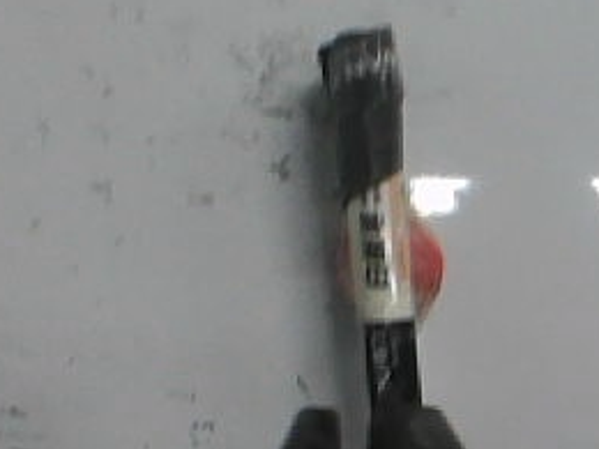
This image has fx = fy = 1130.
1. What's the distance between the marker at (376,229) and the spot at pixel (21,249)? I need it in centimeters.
10 centimeters
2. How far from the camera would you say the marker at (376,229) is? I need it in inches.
12 inches
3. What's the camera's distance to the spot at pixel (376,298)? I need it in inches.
12 inches
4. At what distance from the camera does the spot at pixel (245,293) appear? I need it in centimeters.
32 centimeters
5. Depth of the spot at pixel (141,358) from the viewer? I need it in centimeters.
32 centimeters
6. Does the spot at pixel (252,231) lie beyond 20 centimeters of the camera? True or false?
True
